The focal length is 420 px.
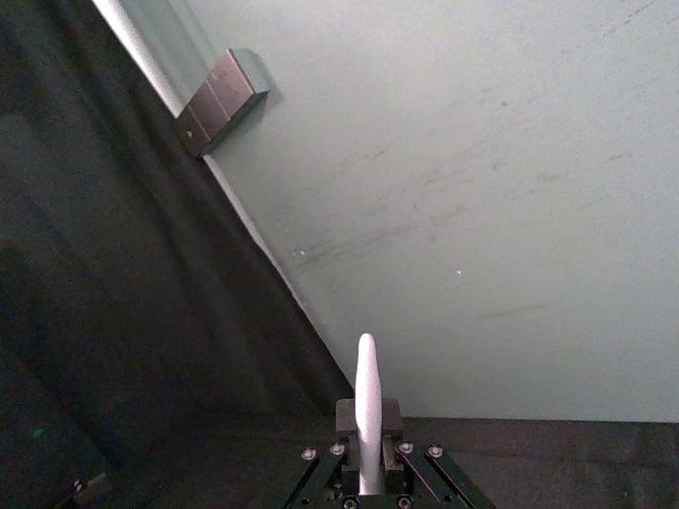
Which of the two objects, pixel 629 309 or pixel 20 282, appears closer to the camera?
pixel 629 309

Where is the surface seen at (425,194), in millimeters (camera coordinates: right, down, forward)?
(141, -99, 675)

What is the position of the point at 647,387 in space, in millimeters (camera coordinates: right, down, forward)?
(455, 195, 609)

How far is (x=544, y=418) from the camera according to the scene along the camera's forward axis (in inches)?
28.96

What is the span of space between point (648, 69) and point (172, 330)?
91.0cm

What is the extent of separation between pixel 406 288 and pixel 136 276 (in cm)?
56.3

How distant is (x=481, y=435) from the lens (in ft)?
1.255

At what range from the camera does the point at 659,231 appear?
51.3cm

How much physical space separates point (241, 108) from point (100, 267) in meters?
0.433

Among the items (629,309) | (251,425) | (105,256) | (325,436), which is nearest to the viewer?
(325,436)

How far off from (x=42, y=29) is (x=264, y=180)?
52.7 cm

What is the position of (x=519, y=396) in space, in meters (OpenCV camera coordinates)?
(0.325, 0.253, 0.747)

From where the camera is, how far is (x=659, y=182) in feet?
1.609

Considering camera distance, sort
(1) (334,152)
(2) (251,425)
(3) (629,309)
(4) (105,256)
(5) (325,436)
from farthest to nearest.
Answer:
1. (4) (105,256)
2. (1) (334,152)
3. (2) (251,425)
4. (3) (629,309)
5. (5) (325,436)

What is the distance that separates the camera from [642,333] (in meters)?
0.580

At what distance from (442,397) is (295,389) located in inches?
13.57

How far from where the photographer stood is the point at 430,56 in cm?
57.5

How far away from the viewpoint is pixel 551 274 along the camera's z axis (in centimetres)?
61.5

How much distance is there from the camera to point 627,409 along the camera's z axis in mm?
642

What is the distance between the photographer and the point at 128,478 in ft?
2.463

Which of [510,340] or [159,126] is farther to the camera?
[159,126]

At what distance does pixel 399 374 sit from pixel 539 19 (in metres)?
0.689

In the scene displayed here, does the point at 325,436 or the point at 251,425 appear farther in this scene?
the point at 251,425
